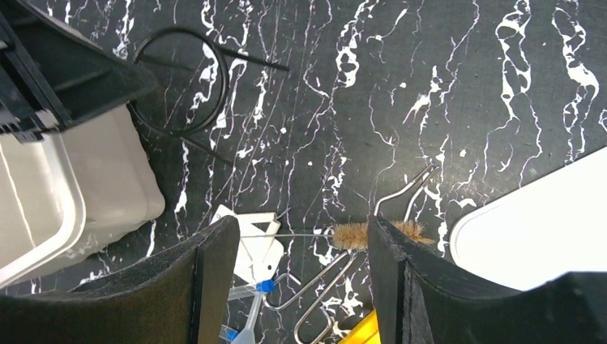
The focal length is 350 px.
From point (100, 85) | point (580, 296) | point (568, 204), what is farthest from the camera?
point (568, 204)

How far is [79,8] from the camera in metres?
0.503

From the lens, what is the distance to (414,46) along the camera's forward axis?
0.355m

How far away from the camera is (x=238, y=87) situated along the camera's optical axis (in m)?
0.416

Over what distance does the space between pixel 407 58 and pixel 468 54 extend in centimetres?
5.9

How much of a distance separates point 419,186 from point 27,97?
31.2 centimetres

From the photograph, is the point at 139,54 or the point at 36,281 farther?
the point at 36,281

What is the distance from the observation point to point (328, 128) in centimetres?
37.9

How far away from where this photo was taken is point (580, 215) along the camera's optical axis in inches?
11.34

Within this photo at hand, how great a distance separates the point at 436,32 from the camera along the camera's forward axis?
34.8 cm

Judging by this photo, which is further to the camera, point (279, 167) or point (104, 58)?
point (279, 167)

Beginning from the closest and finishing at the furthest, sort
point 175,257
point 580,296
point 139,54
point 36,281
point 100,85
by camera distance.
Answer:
point 580,296, point 175,257, point 100,85, point 139,54, point 36,281

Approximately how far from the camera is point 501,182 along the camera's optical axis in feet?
1.054

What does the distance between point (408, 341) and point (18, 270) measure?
35.7 cm

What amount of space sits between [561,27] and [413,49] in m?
0.132

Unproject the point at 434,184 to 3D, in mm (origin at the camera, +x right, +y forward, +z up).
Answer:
(130, 340, -12)

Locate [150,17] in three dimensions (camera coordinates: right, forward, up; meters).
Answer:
(-0.196, 0.463, 0.198)

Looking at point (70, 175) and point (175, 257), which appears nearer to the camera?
point (175, 257)

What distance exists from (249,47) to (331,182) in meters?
0.186

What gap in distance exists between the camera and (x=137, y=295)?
68 mm

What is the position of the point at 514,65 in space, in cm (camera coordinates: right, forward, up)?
(20.0, 32.4, 10.1)

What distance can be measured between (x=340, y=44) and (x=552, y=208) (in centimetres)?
26.0

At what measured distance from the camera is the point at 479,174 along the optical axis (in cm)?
32.8
